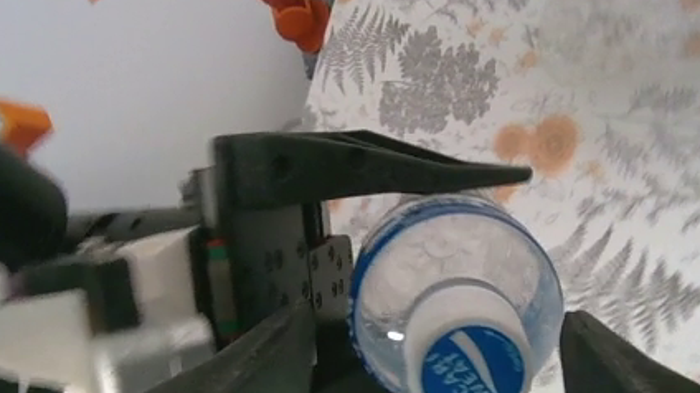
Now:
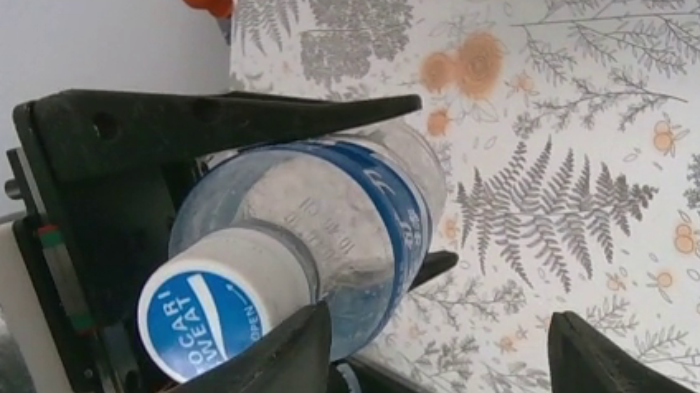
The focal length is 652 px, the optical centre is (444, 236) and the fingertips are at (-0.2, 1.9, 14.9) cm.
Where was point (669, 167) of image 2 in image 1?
out of view
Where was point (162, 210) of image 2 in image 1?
[295, 235]
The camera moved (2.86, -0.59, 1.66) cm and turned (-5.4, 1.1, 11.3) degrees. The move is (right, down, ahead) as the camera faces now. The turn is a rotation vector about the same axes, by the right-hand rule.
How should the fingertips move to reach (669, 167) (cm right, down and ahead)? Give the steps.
In image 1: out of view, so can't triangulate
Depth ≈ 37.0 cm
Right of the camera ≈ 12.9 cm
Down from the camera ≈ -4.0 cm
Offset = (right, down, depth) - fingertips = (12.9, -4.0, 37.0) - (-0.2, 1.9, 14.9) = (13.1, -5.9, 22.1) cm
Would the fingertips close on that exact spot? no
